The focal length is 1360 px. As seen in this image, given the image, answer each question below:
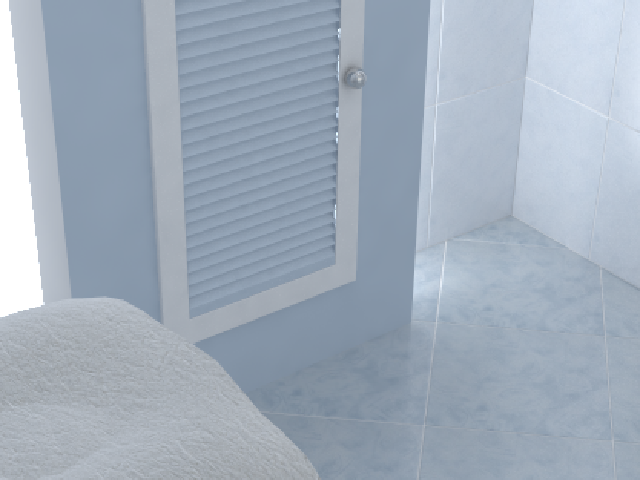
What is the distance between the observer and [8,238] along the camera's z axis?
88.9 inches

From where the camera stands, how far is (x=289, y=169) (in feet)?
7.51

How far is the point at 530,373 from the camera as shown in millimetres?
2511

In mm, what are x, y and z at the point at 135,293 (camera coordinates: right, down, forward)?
(-289, 86, 2200)

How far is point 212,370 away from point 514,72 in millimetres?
2257

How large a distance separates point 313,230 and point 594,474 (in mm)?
641

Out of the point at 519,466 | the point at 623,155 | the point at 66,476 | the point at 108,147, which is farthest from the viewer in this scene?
the point at 623,155

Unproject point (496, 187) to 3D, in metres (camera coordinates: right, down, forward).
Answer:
(0.39, -0.11, 2.96)

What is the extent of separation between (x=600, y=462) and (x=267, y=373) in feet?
2.02

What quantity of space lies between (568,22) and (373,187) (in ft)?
1.98

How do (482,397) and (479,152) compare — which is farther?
(479,152)

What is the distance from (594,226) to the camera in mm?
2829

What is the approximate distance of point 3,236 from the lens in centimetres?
225

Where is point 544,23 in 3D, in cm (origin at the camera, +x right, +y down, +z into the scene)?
(46, -44, 278)

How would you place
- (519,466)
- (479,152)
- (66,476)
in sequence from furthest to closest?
(479,152) → (519,466) → (66,476)

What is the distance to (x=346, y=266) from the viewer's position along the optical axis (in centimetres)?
246

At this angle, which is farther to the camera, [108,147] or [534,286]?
[534,286]

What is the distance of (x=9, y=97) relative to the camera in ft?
7.07

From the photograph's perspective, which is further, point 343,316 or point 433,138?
point 433,138

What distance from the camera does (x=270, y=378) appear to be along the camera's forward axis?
8.12 ft

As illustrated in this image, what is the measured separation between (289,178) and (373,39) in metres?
0.27

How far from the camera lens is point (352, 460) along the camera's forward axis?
7.50 feet

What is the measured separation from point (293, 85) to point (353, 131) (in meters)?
0.17
